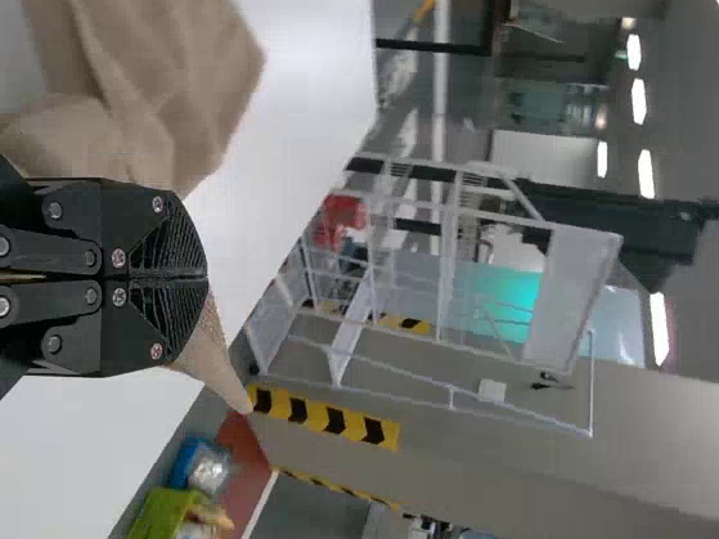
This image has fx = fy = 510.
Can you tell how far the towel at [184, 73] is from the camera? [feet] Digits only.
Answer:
1.7
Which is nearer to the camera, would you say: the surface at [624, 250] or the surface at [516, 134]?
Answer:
surface at [624, 250]
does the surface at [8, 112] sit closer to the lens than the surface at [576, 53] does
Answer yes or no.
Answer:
Yes.
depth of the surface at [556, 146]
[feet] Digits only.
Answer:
34.3
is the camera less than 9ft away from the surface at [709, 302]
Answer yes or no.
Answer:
No.
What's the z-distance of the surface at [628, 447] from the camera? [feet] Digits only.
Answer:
6.9
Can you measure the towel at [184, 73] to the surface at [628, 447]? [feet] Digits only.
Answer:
7.5
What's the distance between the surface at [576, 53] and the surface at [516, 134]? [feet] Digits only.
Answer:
6.6
